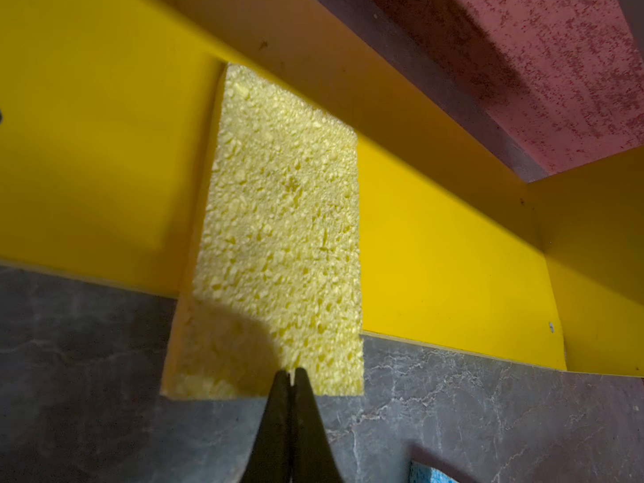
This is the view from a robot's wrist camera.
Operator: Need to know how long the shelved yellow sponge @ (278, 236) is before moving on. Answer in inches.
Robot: around 4.8 in
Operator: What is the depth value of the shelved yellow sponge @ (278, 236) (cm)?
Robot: 11.8 cm from the camera.
